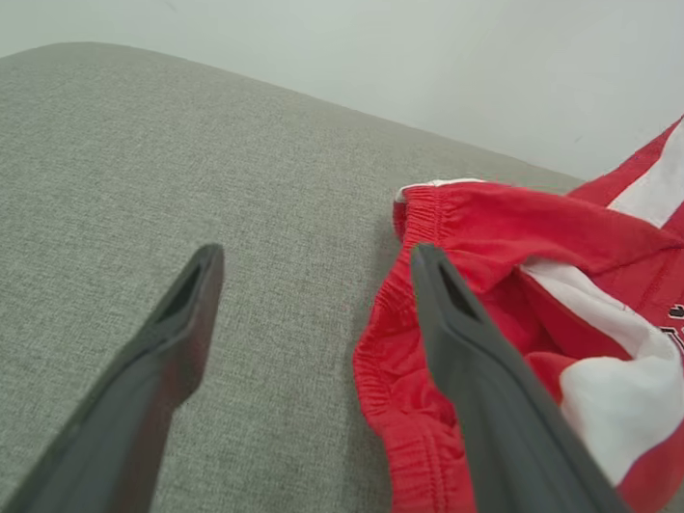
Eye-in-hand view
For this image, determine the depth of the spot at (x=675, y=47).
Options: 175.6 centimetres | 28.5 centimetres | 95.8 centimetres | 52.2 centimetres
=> 52.2 centimetres
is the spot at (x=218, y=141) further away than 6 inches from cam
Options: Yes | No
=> Yes
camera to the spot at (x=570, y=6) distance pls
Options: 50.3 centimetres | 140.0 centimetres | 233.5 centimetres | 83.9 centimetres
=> 50.3 centimetres
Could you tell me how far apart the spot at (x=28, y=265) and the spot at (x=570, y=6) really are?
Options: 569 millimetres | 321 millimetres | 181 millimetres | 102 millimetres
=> 569 millimetres
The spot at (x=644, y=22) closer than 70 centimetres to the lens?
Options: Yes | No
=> Yes
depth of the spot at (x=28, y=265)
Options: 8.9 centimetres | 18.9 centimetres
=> 18.9 centimetres
